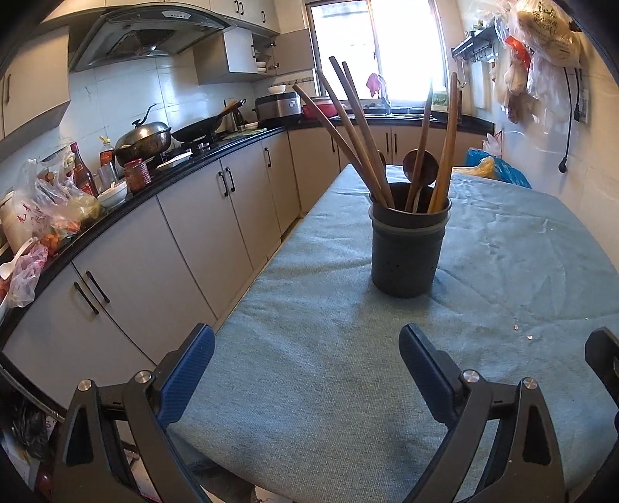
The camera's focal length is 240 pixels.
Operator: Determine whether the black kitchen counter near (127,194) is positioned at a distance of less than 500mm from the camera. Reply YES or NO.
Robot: NO
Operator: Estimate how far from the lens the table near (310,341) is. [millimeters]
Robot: 212mm, roughly.
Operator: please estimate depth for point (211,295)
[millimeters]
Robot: 1060mm or so.
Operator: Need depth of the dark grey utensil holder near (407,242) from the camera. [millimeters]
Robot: It's 196mm away.
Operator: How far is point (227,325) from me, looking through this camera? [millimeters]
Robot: Depth: 237mm.
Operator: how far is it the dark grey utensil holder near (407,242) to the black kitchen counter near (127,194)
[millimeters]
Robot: My estimate is 865mm.
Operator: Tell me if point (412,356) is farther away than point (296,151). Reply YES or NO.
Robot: NO
